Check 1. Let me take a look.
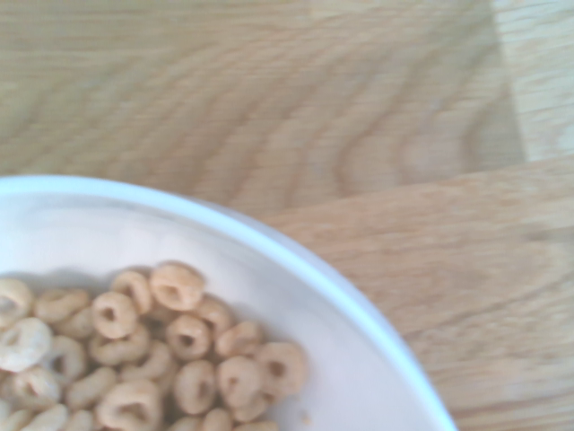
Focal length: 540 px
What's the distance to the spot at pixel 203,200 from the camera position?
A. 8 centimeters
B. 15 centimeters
B. 15 centimeters
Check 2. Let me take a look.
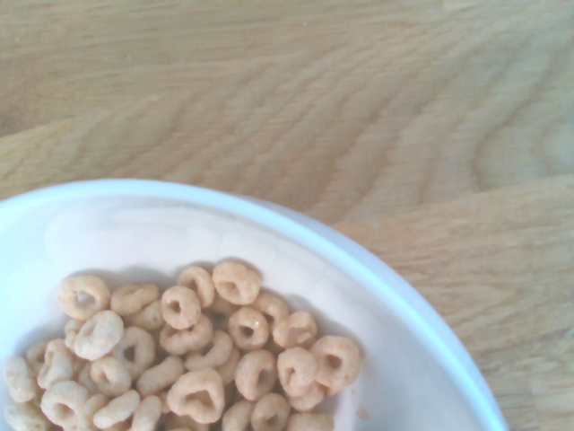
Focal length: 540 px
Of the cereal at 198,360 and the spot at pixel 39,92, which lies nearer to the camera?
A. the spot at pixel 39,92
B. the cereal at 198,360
B. the cereal at 198,360
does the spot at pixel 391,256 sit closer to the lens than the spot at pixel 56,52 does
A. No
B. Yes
B. Yes
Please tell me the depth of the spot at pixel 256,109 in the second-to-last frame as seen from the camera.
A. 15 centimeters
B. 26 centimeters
A. 15 centimeters
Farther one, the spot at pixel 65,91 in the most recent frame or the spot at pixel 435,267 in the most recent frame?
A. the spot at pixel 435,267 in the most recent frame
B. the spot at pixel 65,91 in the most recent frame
B. the spot at pixel 65,91 in the most recent frame
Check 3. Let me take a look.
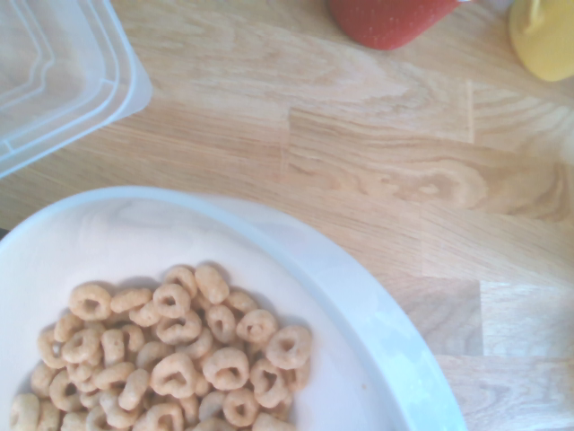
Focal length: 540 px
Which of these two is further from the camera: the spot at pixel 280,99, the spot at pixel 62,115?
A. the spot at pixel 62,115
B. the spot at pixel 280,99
B. the spot at pixel 280,99
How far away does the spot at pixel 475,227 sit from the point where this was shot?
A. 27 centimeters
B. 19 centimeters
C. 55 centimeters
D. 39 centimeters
D. 39 centimeters
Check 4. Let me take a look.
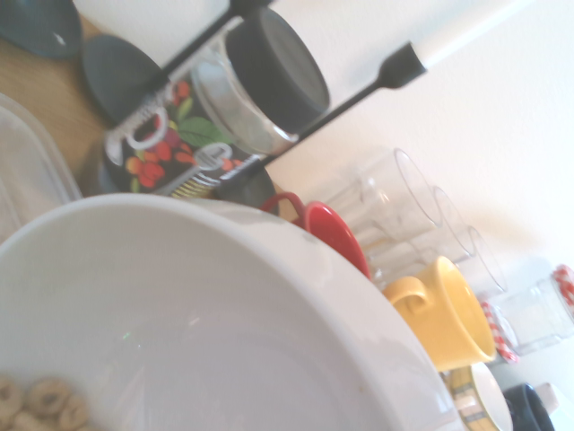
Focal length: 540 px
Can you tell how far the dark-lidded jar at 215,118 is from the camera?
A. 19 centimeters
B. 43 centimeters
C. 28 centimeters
C. 28 centimeters
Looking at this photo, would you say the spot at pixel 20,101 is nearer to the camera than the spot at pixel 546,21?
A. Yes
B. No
A. Yes
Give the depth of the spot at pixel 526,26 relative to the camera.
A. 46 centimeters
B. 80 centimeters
A. 46 centimeters
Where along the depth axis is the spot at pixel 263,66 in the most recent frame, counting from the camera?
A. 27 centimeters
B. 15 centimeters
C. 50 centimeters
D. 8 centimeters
A. 27 centimeters
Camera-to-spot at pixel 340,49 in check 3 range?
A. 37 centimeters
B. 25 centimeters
A. 37 centimeters
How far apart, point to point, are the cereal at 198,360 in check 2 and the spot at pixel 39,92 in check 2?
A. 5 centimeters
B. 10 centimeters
B. 10 centimeters
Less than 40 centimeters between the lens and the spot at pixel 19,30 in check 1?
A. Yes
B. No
A. Yes
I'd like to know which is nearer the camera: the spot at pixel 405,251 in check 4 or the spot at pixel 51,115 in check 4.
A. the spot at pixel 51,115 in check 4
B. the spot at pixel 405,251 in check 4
A. the spot at pixel 51,115 in check 4
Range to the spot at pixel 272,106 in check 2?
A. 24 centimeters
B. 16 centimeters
B. 16 centimeters
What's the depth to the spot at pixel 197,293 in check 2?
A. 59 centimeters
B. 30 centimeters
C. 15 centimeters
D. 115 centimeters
C. 15 centimeters
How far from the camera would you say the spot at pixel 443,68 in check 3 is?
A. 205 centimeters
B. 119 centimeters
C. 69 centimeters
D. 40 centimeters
D. 40 centimeters
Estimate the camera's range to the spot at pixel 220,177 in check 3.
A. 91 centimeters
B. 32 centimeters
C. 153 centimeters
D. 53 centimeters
B. 32 centimeters
